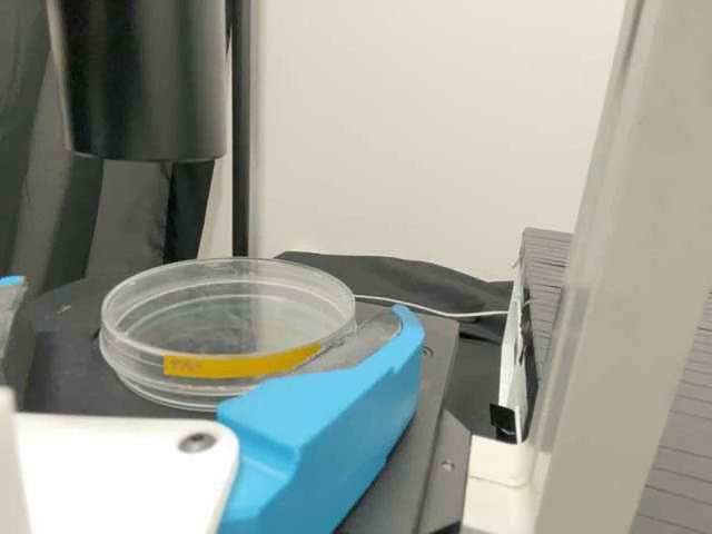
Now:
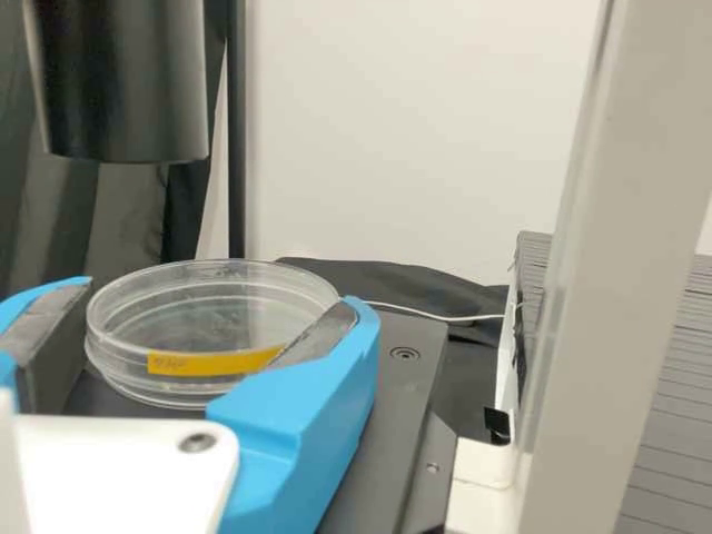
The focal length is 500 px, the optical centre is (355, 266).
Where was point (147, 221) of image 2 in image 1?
[150, 215]
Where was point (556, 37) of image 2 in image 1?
[563, 34]
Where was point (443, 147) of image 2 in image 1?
[447, 143]
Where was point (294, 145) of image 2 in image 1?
[298, 139]
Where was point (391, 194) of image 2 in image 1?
[394, 189]
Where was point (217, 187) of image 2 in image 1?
[220, 180]
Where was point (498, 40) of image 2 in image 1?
[505, 37]
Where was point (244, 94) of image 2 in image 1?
[249, 87]
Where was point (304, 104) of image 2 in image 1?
[309, 98]
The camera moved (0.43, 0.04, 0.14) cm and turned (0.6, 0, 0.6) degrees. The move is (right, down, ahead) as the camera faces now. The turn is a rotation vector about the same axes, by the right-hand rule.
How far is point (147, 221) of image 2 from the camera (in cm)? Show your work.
Match in image 1: (150, 215)
Lens distortion: small
Corrected for the turn = (150, 215) rotated by (-0.6, 0, -0.6) degrees = (150, 222)
Parallax in x = 150 - 147 = 3 px, too small to triangulate
Estimated depth: about 87.7 cm
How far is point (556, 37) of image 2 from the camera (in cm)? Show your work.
Match in image 1: (563, 34)
Lens distortion: small
Corrected for the turn = (563, 34) rotated by (-0.6, 0, -0.6) degrees = (560, 38)
Parallax in x = 560 - 556 = 4 px, too small to triangulate
Estimated depth: about 64.3 cm
